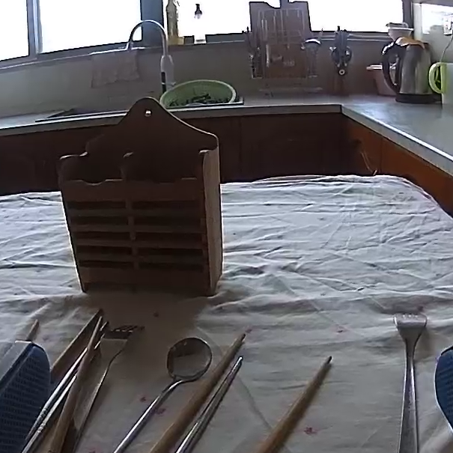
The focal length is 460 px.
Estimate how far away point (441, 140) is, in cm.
88.4
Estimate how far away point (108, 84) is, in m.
2.070
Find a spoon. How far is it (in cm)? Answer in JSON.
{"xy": [188, 360], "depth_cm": 32.1}
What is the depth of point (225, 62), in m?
2.031
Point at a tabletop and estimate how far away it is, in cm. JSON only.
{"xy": [381, 237], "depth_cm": 54.7}
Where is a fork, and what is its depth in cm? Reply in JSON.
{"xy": [409, 394], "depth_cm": 28.3}
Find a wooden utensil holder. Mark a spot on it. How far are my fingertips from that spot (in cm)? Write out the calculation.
Where the fingertips would meet: pixel (244, 338), depth: about 12.9 cm
Wooden utensil holder: pixel (146, 213), depth: about 42.0 cm
Forward = object depth - fingertip depth = 42.0 - 12.9 = 29.1 cm
Right of the fingertips: about -8.8 cm
Down from the fingertips: about -3.5 cm
Straight-line distance = sqrt(forward^2 + right^2 + down^2) = sqrt(29.1^2 + (-8.8)^2 + (-3.5)^2) = 30.6 cm
